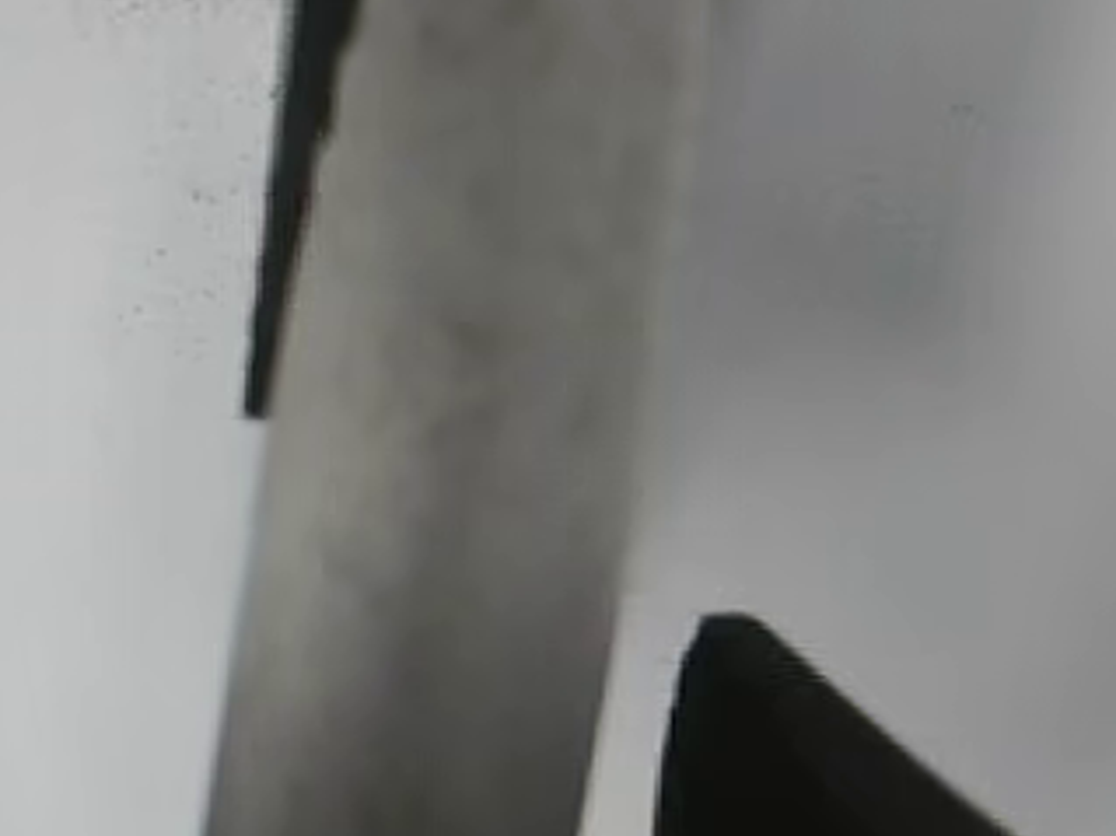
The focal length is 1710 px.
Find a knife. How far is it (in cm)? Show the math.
Position in the image: (425, 442)
Opposite edges: (265, 443), (628, 502)
Span in pixels = √((628 − 265)² + (502 − 443)²) = 368 px
Physical span ≈ 1.6 cm
Distance = focal length × physical span ÷ span in pixels = 1710 × 1.6 ÷ 368 = 7.4 cm
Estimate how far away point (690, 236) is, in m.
0.220
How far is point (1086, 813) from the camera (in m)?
0.263
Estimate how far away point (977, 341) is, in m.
0.227
